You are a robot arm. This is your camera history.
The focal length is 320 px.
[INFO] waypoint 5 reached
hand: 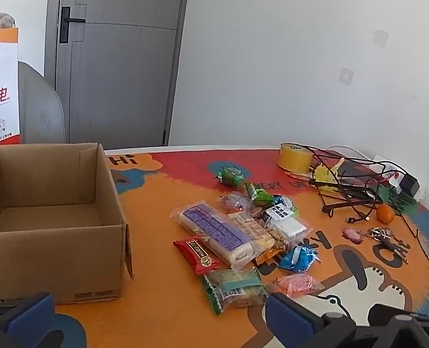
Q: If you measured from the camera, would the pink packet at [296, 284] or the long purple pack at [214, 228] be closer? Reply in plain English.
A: Comparing how far the pink packet at [296, 284] and the long purple pack at [214, 228] are from the camera, the nearer is the pink packet.
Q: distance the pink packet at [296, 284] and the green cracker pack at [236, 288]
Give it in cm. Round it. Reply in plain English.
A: The distance of the pink packet at [296, 284] from the green cracker pack at [236, 288] is about 8 centimeters.
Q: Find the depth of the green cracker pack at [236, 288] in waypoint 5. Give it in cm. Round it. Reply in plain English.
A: Relative to the camera, the green cracker pack at [236, 288] in waypoint 5 sits at a depth of 33 centimeters.
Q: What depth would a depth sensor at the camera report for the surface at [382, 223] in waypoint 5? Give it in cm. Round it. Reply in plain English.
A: The surface at [382, 223] in waypoint 5 sits 61 centimeters from the camera.
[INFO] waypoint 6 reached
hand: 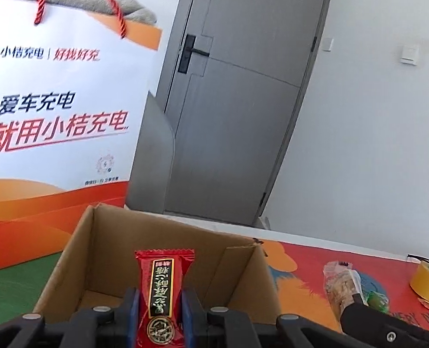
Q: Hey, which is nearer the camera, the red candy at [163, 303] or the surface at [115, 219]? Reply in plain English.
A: Of the red candy at [163, 303] and the surface at [115, 219], the shallower in depth is the red candy at [163, 303].
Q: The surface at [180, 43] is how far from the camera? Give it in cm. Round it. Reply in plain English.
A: The depth of the surface at [180, 43] is 171 centimeters.
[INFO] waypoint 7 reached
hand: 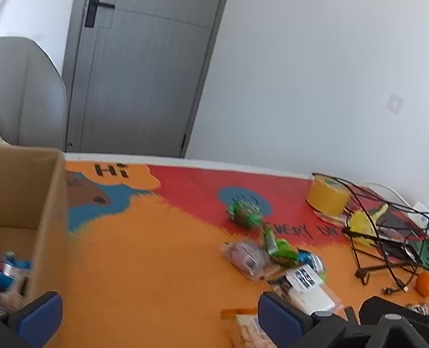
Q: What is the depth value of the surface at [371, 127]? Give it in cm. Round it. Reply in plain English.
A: The camera sees the surface at [371, 127] at a depth of 94 centimeters.
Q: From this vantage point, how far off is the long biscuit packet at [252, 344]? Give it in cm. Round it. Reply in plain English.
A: From the viewpoint of this photo, the long biscuit packet at [252, 344] is 24 centimeters away.
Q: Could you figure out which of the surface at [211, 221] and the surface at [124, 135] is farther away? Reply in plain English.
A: Of the surface at [211, 221] and the surface at [124, 135], the one farther from the camera is the surface at [124, 135].
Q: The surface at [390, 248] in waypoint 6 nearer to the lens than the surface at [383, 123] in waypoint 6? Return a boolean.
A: True
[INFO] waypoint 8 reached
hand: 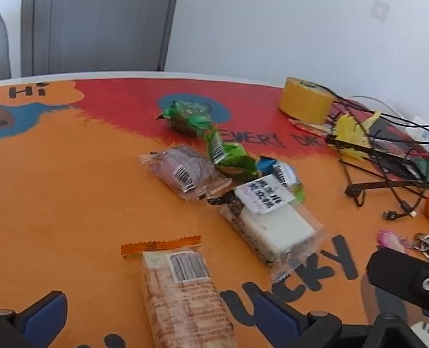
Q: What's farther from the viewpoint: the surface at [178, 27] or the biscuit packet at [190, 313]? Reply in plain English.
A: Out of the surface at [178, 27] and the biscuit packet at [190, 313], the one further from the camera is the surface at [178, 27].
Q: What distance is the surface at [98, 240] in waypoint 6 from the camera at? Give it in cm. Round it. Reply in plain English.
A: The range from the camera to the surface at [98, 240] in waypoint 6 is 27 centimeters.
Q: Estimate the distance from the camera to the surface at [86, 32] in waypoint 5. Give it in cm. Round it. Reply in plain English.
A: The distance from the camera to the surface at [86, 32] in waypoint 5 is 172 centimeters.
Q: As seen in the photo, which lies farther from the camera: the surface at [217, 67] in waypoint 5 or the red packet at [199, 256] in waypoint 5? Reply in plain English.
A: Between the red packet at [199, 256] in waypoint 5 and the surface at [217, 67] in waypoint 5, the one that lies farther from the camera is the surface at [217, 67] in waypoint 5.
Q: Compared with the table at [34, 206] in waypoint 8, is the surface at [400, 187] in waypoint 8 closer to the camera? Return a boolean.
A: False
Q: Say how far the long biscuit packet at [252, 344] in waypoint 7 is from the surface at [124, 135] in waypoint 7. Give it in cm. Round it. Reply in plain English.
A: The actual distance between the long biscuit packet at [252, 344] in waypoint 7 and the surface at [124, 135] in waypoint 7 is close to 190 centimeters.
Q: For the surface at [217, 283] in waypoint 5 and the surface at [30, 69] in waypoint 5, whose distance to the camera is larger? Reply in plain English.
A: As for the surface at [217, 283] in waypoint 5 and the surface at [30, 69] in waypoint 5, the farther away is the surface at [30, 69] in waypoint 5.
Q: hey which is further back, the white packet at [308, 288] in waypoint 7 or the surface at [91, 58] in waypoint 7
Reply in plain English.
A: Looking at the white packet at [308, 288] in waypoint 7 and the surface at [91, 58] in waypoint 7, the one further back is the surface at [91, 58] in waypoint 7.
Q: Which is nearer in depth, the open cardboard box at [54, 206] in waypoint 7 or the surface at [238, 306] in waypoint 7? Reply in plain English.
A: Of the open cardboard box at [54, 206] in waypoint 7 and the surface at [238, 306] in waypoint 7, the camera is closer to the open cardboard box at [54, 206] in waypoint 7.
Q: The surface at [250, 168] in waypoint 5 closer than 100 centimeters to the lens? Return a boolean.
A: True
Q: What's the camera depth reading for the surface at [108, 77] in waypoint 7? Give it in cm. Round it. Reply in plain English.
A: From the lens, the surface at [108, 77] in waypoint 7 is about 177 centimeters away.
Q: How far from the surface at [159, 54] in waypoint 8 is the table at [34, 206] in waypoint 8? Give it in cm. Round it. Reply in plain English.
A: Measured point to point, the table at [34, 206] in waypoint 8 and the surface at [159, 54] in waypoint 8 are 188 centimeters apart.
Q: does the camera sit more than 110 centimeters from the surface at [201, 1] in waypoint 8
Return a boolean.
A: True
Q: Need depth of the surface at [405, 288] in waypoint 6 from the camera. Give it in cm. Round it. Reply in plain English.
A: Looking through the camera, the surface at [405, 288] in waypoint 6 is about 52 centimeters away.
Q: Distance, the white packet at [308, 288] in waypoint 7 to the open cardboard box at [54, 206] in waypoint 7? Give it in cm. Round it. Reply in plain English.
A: The direct distance between the white packet at [308, 288] in waypoint 7 and the open cardboard box at [54, 206] in waypoint 7 works out to 27 centimeters.
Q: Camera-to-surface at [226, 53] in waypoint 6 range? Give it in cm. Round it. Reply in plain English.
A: Relative to the camera, the surface at [226, 53] in waypoint 6 sits at a depth of 178 centimeters.
